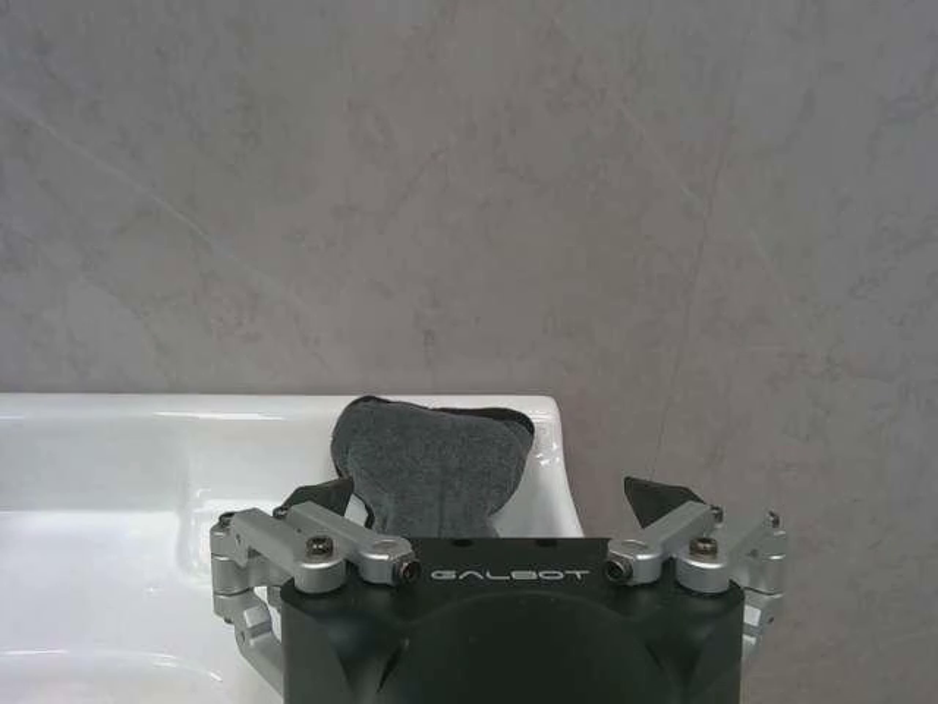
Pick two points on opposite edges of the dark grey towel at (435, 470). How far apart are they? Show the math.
True size ≈ 9.5 cm
Edge pixels: (334, 461), (519, 478)
Size in the image = √((519 − 334)² + (478 − 461)²) = 186 px
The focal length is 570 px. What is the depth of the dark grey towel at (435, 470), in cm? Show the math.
Distance = focal length × true size / size in the image = 570 × 9.5 / 186 = 29.1 cm
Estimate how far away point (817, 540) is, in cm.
42.8
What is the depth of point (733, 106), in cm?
28.4
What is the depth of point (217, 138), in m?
0.275
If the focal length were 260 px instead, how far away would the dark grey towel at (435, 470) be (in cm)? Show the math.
Distance = focal length × true size / size in the image = 260 × 9.5 / 186 = 13.3 cm
